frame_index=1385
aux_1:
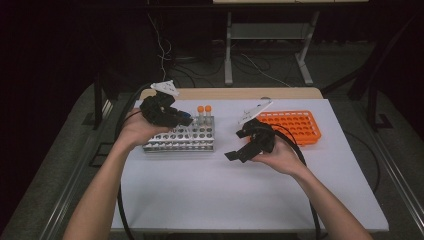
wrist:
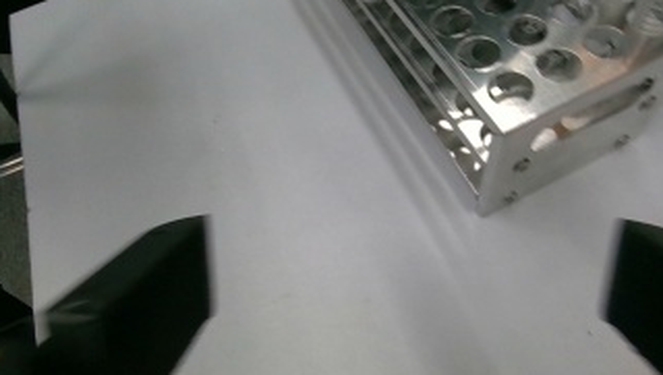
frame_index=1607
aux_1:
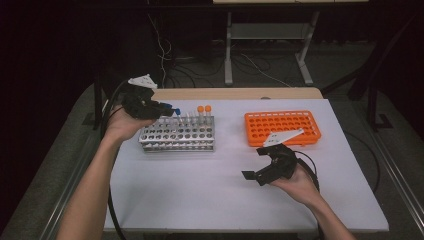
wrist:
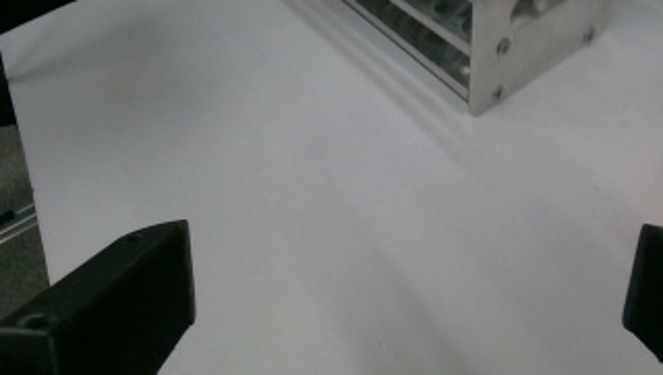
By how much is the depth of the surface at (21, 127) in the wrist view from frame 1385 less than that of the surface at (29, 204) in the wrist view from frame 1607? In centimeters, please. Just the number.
92.1
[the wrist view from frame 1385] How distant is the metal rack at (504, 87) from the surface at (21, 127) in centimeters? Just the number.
32.4
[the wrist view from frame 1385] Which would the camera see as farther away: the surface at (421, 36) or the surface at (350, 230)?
surface at (350, 230)
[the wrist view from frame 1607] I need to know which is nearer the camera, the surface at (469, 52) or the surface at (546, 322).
surface at (546, 322)
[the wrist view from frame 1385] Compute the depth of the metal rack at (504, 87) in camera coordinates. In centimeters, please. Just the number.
18.2
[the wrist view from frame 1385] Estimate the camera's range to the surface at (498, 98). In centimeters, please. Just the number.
18.0
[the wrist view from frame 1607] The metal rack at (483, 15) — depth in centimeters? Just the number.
19.9
